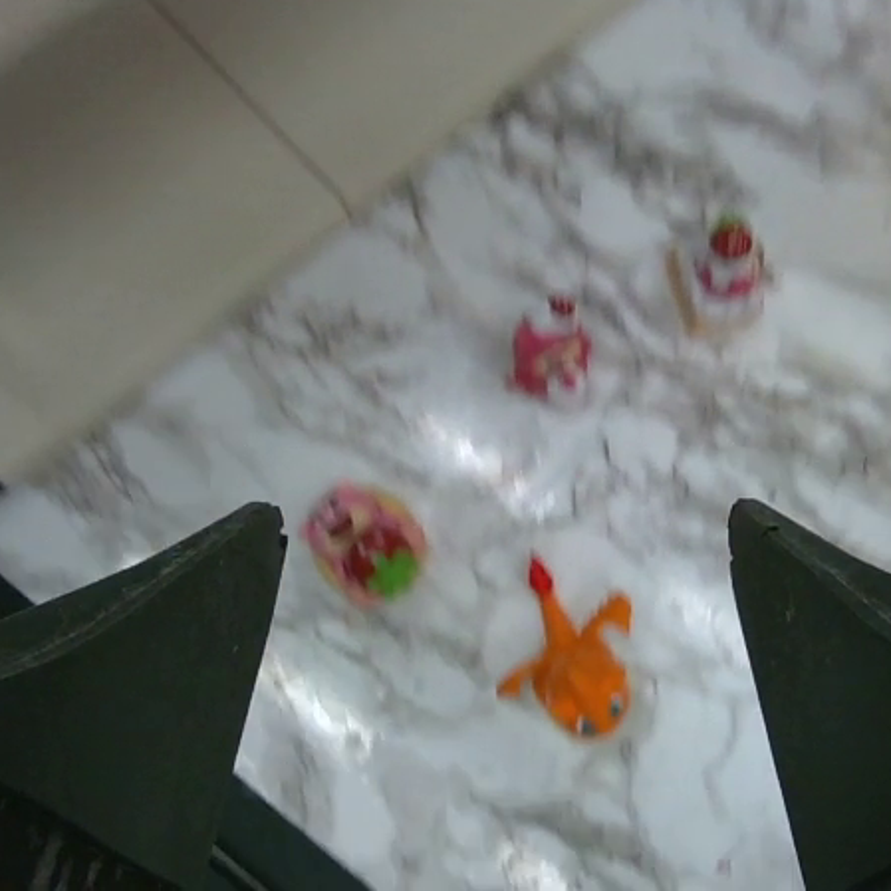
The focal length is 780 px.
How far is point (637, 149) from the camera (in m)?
0.464
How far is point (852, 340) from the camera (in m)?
0.437
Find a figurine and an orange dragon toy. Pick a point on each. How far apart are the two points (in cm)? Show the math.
Figurine: at (366, 542), depth ~ 35.9 cm
Orange dragon toy: at (578, 677), depth ~ 34.8 cm
Gap across the image ~ 11.3 cm
Depth gap = 35.9 - 34.8 = 1.1 cm
Straight-line distance = sqrt(gap across the image**2 + depth gap**2) = sqrt(11.3**2 + 1.1**2) = 11.4 cm
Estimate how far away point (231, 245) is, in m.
0.421
